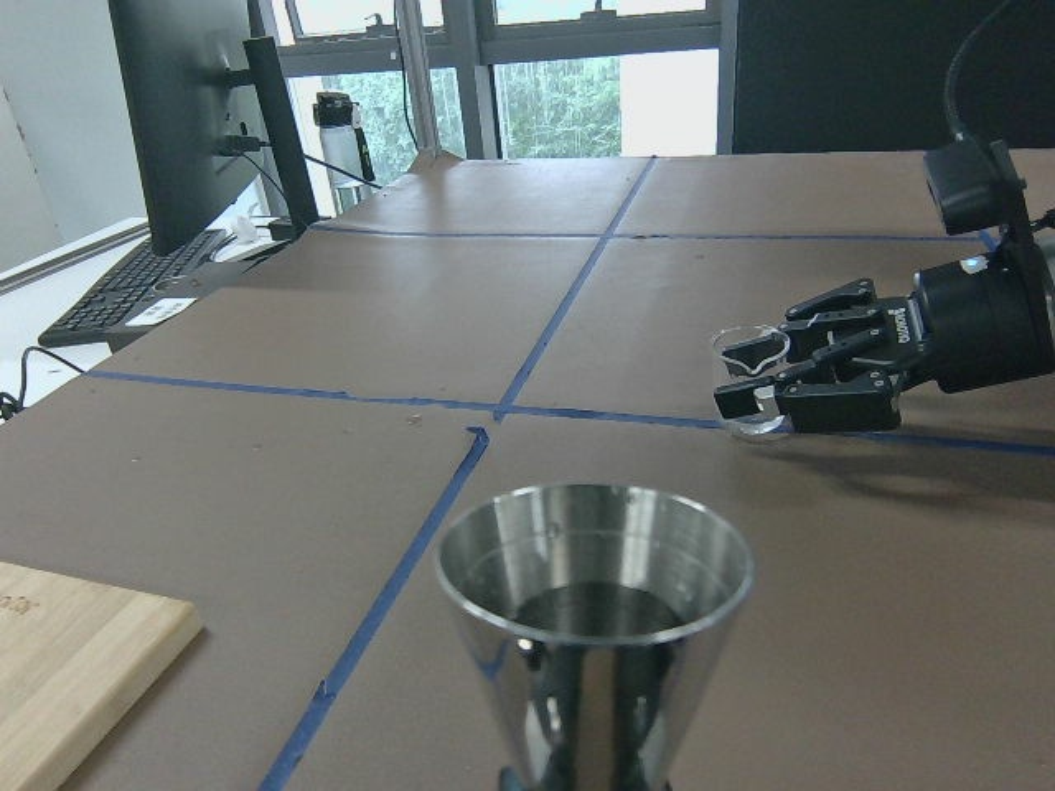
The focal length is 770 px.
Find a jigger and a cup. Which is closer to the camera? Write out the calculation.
Jigger: at (595, 594), depth ≈ 21.6 cm
Cup: at (745, 353), depth ≈ 50.4 cm
Compare the depths: 21.6 < 50.4
Answer: jigger
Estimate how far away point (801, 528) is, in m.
0.429
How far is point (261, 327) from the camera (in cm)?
74.9
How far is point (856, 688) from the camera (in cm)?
33.5
